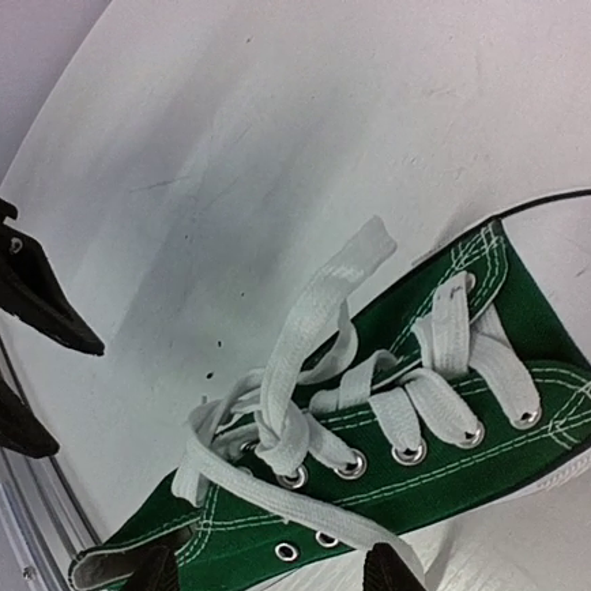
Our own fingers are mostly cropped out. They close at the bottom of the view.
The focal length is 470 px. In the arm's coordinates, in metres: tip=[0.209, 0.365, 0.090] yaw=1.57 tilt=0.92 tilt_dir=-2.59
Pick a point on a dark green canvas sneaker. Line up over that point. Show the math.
Dark green canvas sneaker: pixel (504, 368)
Spot straight below the gripper: (363, 533)
Gap right in the image ≈ 0.045 m
Gap up in the image ≈ 0.043 m
Image right, in the arm's axes = (cos(yaw), sin(yaw)) = (cos(1.57), sin(1.57)) = (0.001, 1.000)
Image up, in the arm's axes = (-sin(yaw), cos(yaw)) = (-1.000, 0.001)
Move = gap right × image right + gap up × image up = 0.045 × (0.001, 1.000) + 0.043 × (-1.000, 0.001) = (-0.043, 0.045) m
New position = tip + move = (0.209, 0.365) + (-0.043, 0.045) = (0.166, 0.410) m
Distance to move = √((-0.043)² + 0.045²) = 0.062 m
Lined up before moving (within 0.02 m)? 0.062 ≥ 0.02, so no
